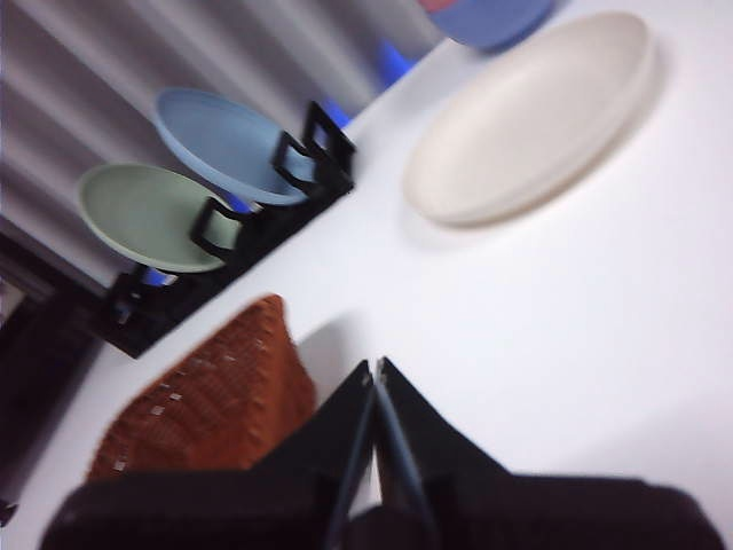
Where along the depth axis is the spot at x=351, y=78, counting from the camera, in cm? It's about 73.1 cm away.
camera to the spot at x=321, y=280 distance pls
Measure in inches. Estimated at 19.1 in.
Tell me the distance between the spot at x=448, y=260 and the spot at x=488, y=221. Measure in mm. approx 39 mm
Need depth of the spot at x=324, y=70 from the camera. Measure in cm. About 72.9 cm.
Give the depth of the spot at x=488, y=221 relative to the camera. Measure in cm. Looks like 35.9 cm.
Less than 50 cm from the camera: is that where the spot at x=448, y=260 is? yes
